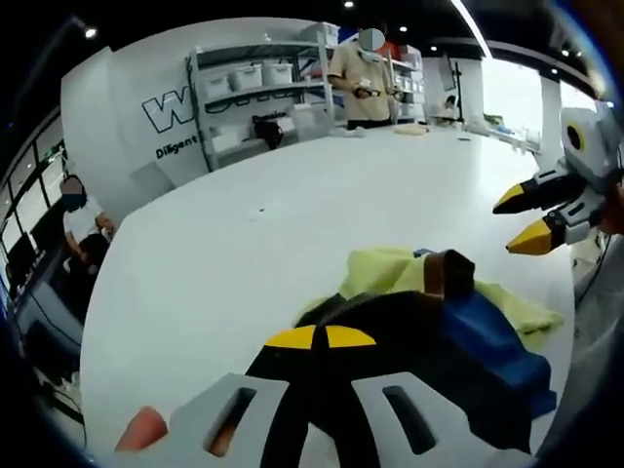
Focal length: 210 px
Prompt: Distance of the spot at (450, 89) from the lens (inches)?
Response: 53.1 in.

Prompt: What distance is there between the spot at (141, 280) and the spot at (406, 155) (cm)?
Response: 82.7 cm.

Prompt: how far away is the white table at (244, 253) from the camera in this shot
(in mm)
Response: 304 mm.

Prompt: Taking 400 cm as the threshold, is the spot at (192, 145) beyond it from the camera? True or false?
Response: False.

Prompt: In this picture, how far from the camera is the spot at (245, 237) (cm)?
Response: 34.1 cm.

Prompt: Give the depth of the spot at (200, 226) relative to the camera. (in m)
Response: 0.403 m.

